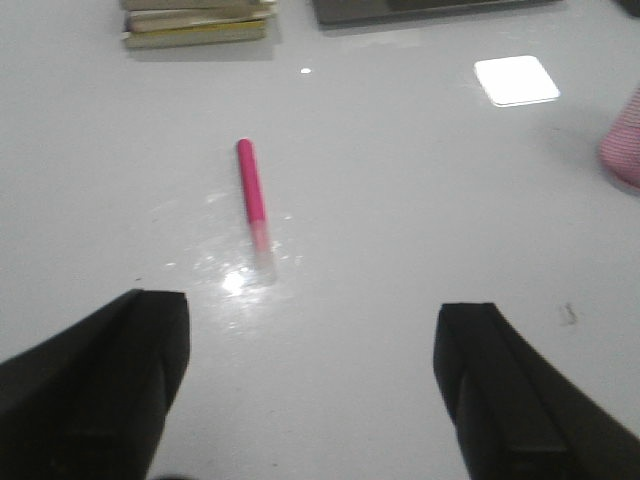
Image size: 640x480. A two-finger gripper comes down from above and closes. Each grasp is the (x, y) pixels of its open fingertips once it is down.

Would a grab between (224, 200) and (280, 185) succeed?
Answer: Yes

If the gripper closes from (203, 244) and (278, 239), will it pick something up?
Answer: No

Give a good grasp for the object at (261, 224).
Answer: [[230, 195], [273, 188]]

